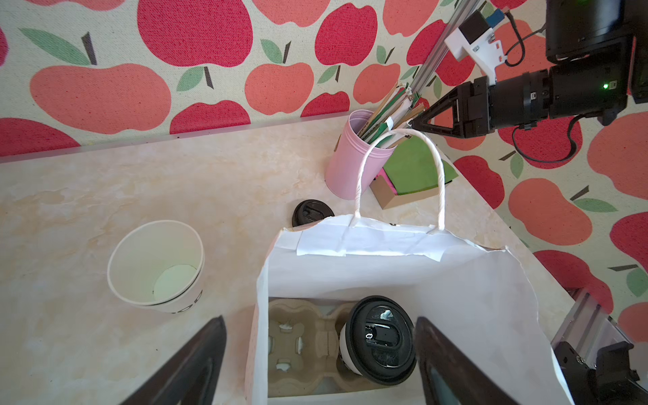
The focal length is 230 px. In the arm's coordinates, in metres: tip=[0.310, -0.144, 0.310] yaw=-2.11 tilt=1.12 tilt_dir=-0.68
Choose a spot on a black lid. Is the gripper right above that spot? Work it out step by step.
Black lid: at (379, 324)
Going straight down, the gripper lands at: (262, 362)
Offset right in the image ≈ 0.119 m
Offset up in the image ≈ 0.031 m
Image right, in the arm's axes = (cos(yaw), sin(yaw)) = (cos(-2.11), sin(-2.11)) = (-0.513, -0.858)
Image up, in the arm's axes = (-sin(yaw), cos(yaw)) = (0.858, -0.513)
Move = offset right * image right + offset up * image up = 0.119 * (-0.513, -0.858) + 0.031 * (0.858, -0.513) = (-0.034, -0.118) m
Goal = tip + move = (0.310, -0.144) + (-0.034, -0.118) = (0.276, -0.262) m
Distance to move = sqrt((-0.034)^2 + (-0.118)^2) = 0.123 m
Lined up (within 0.02 m)? 0.123 >= 0.02, so no
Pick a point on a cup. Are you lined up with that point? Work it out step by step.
Cup: at (156, 262)
Going straight down, the gripper lands at: (262, 362)
Offset right in the image ≈ -0.161 m
Offset up in the image ≈ 0.103 m
Image right, in the arm's axes = (cos(yaw), sin(yaw)) = (cos(-2.11), sin(-2.11)) = (-0.513, -0.858)
Image up, in the arm's axes = (-sin(yaw), cos(yaw)) = (0.858, -0.513)
Move = offset right * image right + offset up * image up = -0.161 * (-0.513, -0.858) + 0.103 * (0.858, -0.513) = (0.171, 0.085) m
Goal = tip + move = (0.310, -0.144) + (0.171, 0.085) = (0.481, -0.059) m
Distance to move = sqrt(0.171^2 + 0.085^2) = 0.191 m
Lined up (within 0.02 m)? 0.191 >= 0.02, so no
